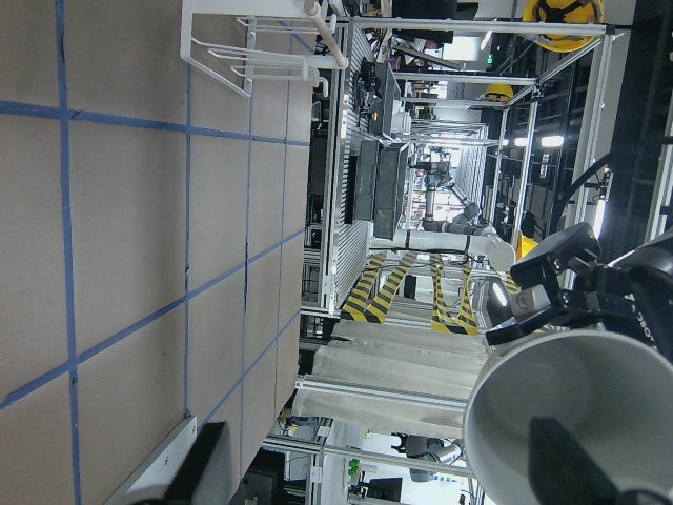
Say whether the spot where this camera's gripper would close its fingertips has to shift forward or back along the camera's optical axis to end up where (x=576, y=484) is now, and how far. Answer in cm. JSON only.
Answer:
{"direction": "back", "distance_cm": 4.5}

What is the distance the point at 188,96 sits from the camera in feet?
2.173

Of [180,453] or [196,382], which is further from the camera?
[196,382]

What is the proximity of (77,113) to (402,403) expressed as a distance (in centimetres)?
183.6

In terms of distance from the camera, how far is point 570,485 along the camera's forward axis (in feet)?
0.390

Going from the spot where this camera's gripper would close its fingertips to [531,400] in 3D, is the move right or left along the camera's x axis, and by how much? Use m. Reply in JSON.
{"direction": "right", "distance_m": 0.110}

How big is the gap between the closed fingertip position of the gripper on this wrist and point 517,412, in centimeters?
18.7

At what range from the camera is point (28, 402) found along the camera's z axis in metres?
0.435

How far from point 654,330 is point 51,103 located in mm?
495

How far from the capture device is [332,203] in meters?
1.945

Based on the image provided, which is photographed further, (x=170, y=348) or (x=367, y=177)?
(x=367, y=177)

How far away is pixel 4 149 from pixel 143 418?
38.8cm

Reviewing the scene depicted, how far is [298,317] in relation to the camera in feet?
4.695

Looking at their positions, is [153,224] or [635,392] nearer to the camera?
[635,392]

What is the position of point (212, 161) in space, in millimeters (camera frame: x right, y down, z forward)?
(-197, -145, 759)

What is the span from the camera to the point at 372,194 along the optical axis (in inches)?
88.02

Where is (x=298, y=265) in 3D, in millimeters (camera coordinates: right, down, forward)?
(-116, 31, 1367)

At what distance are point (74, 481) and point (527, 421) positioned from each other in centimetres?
46.2

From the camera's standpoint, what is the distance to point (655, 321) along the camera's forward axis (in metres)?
0.295

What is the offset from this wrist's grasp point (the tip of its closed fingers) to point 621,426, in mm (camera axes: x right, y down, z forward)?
(149, 41, 118)

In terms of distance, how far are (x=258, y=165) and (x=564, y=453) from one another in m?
0.903

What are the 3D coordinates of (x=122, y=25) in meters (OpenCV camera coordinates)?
(-0.227, -0.239, 0.509)

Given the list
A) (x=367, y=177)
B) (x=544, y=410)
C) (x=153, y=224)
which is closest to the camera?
(x=544, y=410)

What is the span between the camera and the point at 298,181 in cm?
126.8

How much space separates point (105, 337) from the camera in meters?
0.537

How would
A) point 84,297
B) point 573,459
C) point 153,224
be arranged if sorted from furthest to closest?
point 153,224 > point 84,297 > point 573,459

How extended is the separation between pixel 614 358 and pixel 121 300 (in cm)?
49.5
